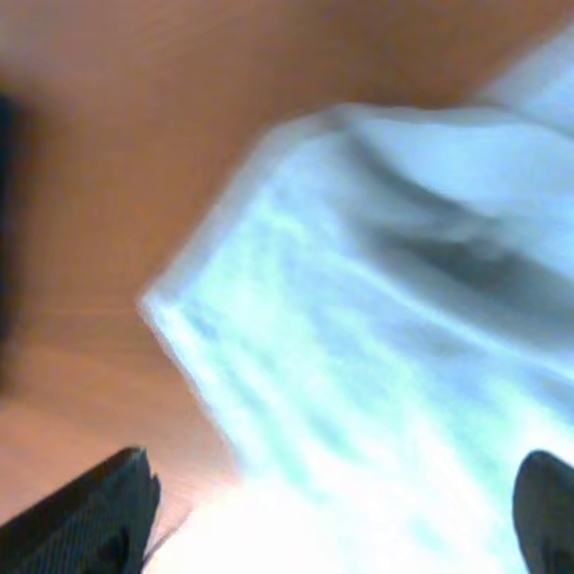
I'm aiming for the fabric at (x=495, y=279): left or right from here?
right
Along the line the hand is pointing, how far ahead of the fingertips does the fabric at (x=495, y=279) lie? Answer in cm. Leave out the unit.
8.4
